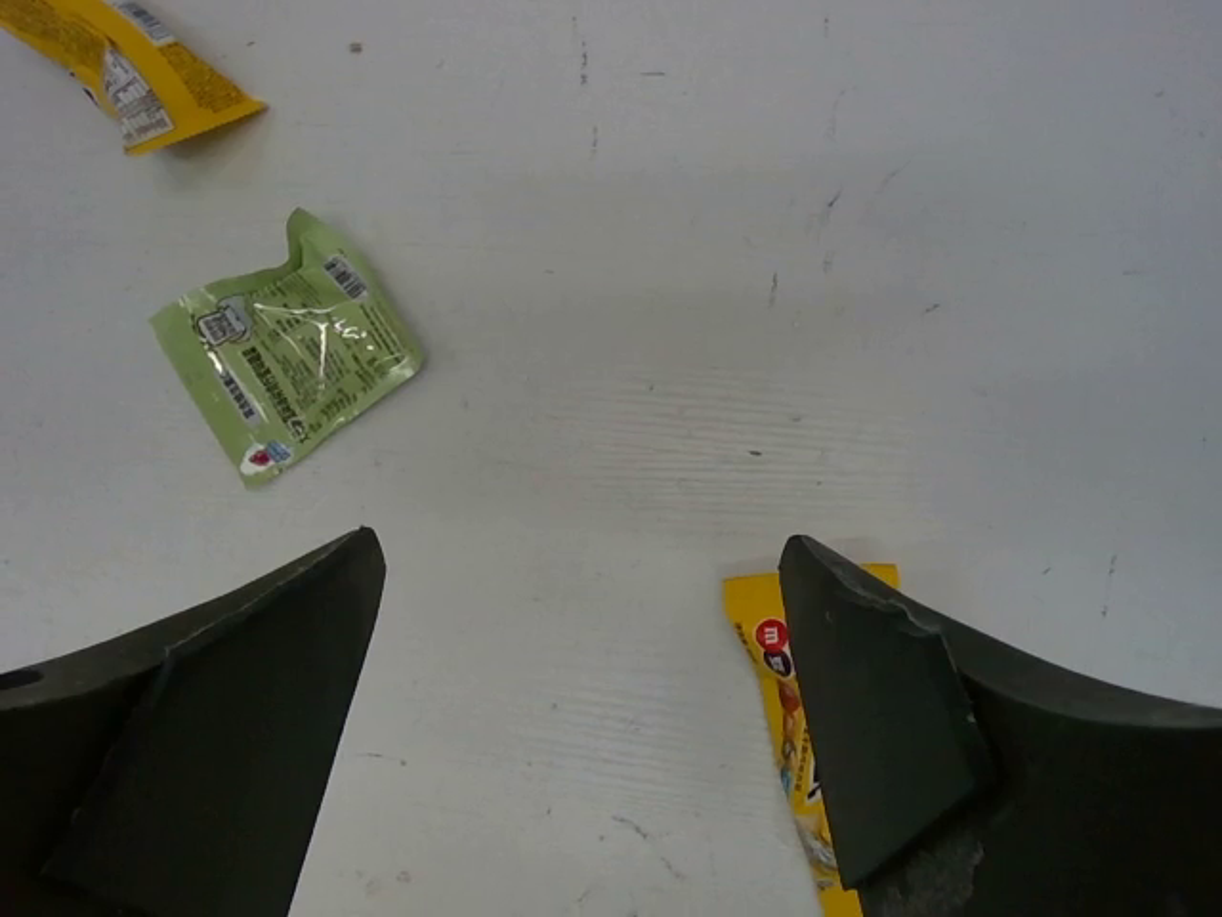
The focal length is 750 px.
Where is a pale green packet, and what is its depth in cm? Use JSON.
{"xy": [287, 352], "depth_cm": 33.1}
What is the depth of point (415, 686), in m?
0.32
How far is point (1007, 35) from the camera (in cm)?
30.3
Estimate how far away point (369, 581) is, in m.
0.14
